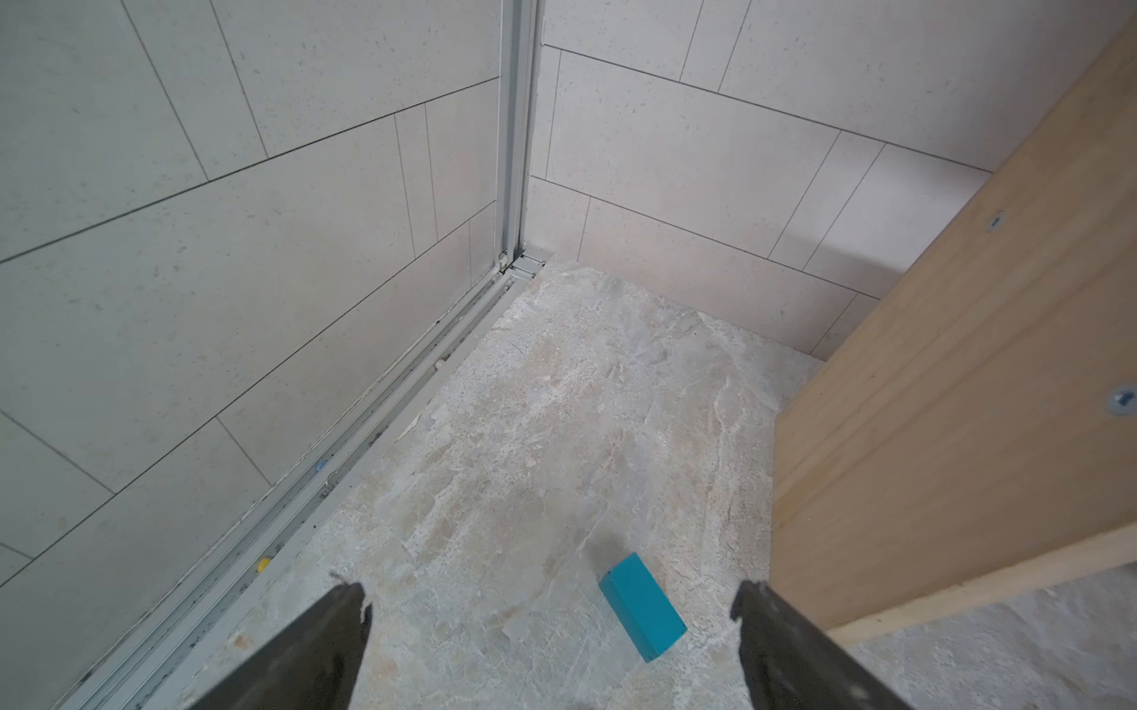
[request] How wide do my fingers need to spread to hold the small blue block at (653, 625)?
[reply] 0.031 m
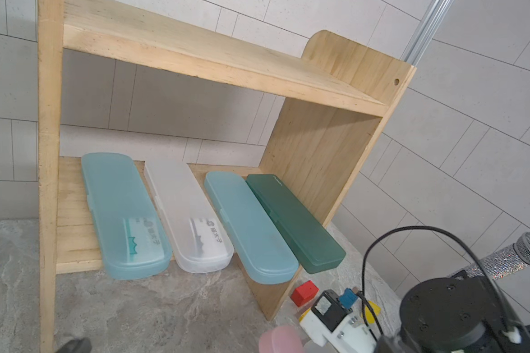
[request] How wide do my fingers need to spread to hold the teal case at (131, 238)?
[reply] 0.070 m
